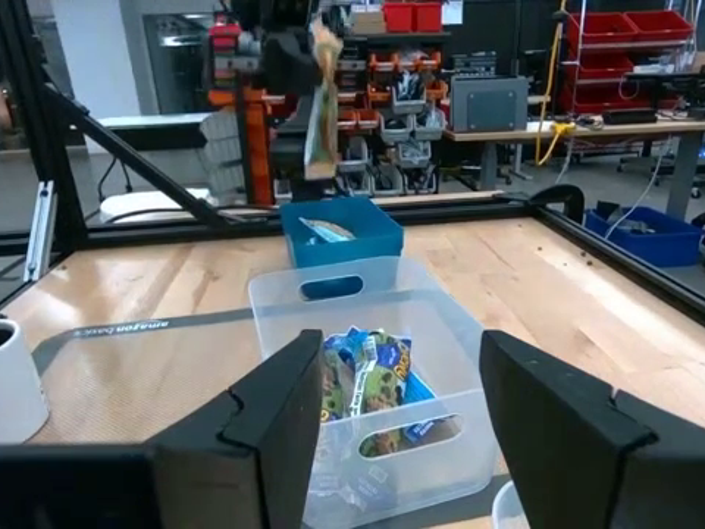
From the lens, the spot at (210,316) is about 0.50 metres away.
Measured from the camera, the spot at (169,28) is 4.48 metres away.
In the depth comparison of the spot at (153,84) and the spot at (526,481), the closer one is the spot at (526,481).
In this image, the depth of the spot at (633,100) is roughly 3.45 metres.
Relative to the camera, the spot at (701,37) sits at a depth of 3.80 metres.
The depth at the spot at (362,490) is 0.26 metres.
